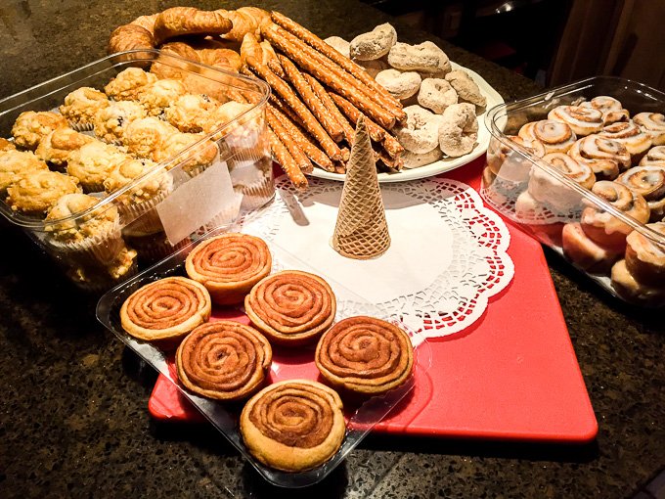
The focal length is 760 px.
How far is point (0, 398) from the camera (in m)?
0.578
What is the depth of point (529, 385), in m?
0.577
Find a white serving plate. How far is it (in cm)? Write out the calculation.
Position in the image: (446, 160)
Endpoints: (313, 176), (503, 102)
Apparent size = √((503 − 313)² + (176 − 102)²) = 204 px
Actual size ≈ 19.0 cm
Depth = focal length × actual size / apparent size = 760 × 19.0 / 204 = 70.8 cm
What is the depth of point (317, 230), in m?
0.686
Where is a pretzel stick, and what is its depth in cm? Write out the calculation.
Position in the image: (341, 63)
Endpoints: (273, 11), (406, 114)
Apparent size = √((406 − 273)² + (114 − 11)²) = 168 px
Actual size ≈ 17.1 cm
Depth = focal length × actual size / apparent size = 760 × 17.1 / 168 = 77.4 cm
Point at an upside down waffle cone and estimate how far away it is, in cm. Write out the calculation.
Position in the image: (361, 205)
Endpoints: (361, 258), (362, 118)
Apparent size = √((362 − 361)² + (258 − 118)²) = 140 px
Actual size ≈ 11.7 cm
Depth = focal length × actual size / apparent size = 760 × 11.7 / 140 = 63.5 cm
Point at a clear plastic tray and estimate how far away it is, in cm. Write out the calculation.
Position in the image: (279, 365)
Endpoints: (103, 297), (390, 409)
Apparent size = √((390 − 103)² + (409 − 297)²) = 308 px
Actual size ≈ 22.8 cm
Depth = focal length × actual size / apparent size = 760 × 22.8 / 308 = 56.3 cm
